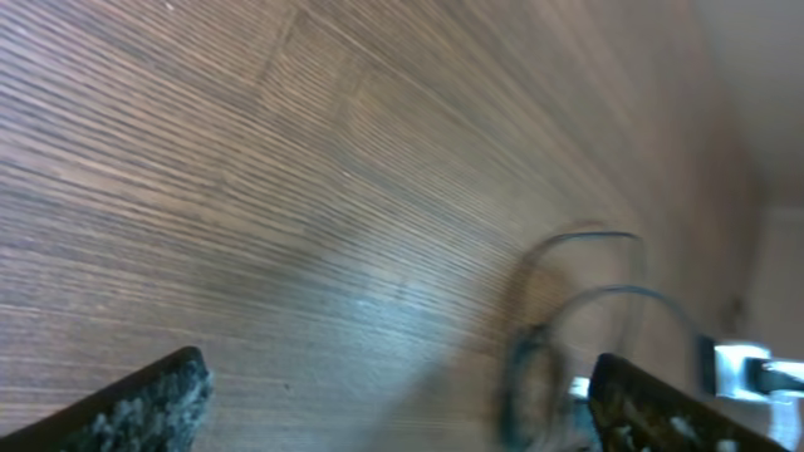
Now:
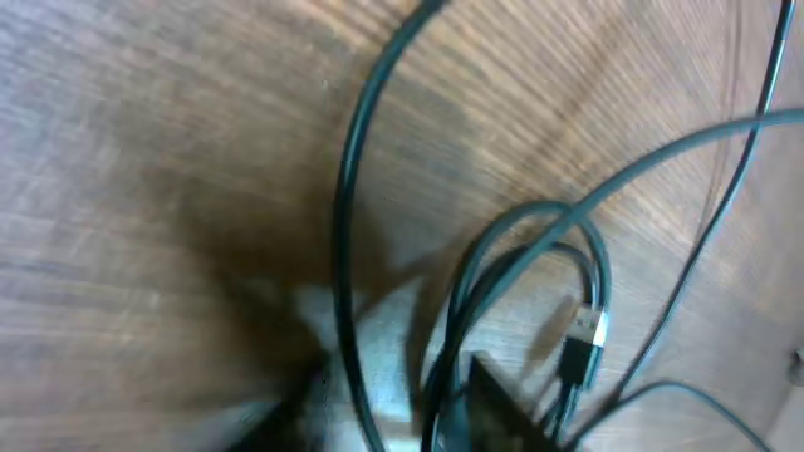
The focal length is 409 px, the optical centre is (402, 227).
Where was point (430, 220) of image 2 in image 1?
[445, 364]
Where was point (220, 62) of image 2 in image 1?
[382, 326]
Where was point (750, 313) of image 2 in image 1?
hidden
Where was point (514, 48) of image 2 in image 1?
[472, 289]
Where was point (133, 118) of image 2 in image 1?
[359, 349]
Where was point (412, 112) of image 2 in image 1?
[437, 324]
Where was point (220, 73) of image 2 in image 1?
[381, 329]
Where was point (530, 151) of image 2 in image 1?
[483, 326]
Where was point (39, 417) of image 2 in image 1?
out of view
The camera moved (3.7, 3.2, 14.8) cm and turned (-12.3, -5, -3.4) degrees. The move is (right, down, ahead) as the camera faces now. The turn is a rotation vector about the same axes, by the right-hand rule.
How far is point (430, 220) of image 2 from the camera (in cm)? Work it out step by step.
Same point in image 1: (445, 364)
Lens distortion: small
With the camera's turn undone = (445, 364) rotated by (12.3, 5, 3.4) degrees = (473, 276)
Shift in y = 276 − 220 = 56 px
Pixels from centre = 276 − 227 = 49 px
Depth = (focal length × move down − pixels from centre × move ahead) / shift = (409 × 3.2 − 49 × 14.8) / 56 = (1308.8 − 725.2) / 56 = 583.6 / 56 = 10.4 cm
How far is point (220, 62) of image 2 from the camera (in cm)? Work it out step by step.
Same point in image 1: (382, 326)
Lens distortion: small
With the camera's turn undone = (382, 326) rotated by (12.3, 5, 3.4) degrees = (415, 236)
Shift in x = 415 − 220 = 195 px
Pixels from centre = 415 − 402 = 13 px
Depth = (focal length × move right − pixels from centre × move ahead) / shift = (409 × 3.7 − 13 × 14.8) / 195 = (1513.3 − 192.4) / 195 = 1320.9 / 195 = 6.8 cm
